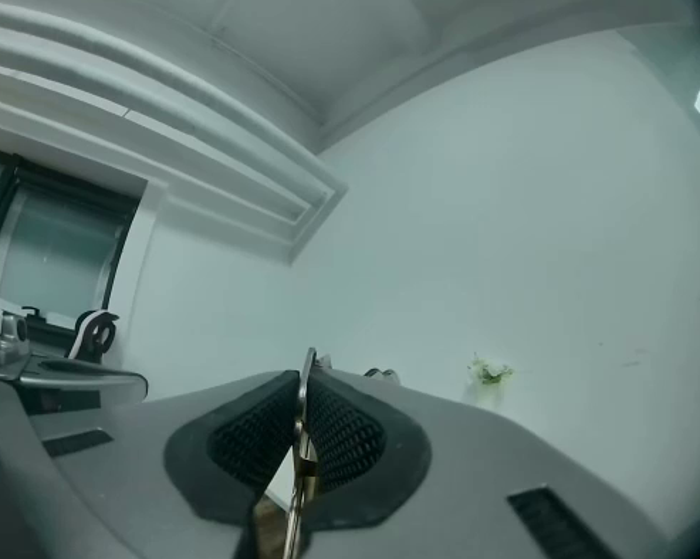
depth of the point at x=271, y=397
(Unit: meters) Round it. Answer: About 0.08 meters.
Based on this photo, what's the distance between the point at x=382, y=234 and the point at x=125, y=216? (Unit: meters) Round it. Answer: It comes to 1.55 meters.
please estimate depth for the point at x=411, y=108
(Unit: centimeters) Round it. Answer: 111 centimeters from the camera.
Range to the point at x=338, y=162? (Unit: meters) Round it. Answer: The camera is 1.43 meters from the point at x=338, y=162.
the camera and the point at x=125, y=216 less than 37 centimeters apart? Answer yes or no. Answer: no
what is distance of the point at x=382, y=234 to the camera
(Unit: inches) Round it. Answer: 43 inches.
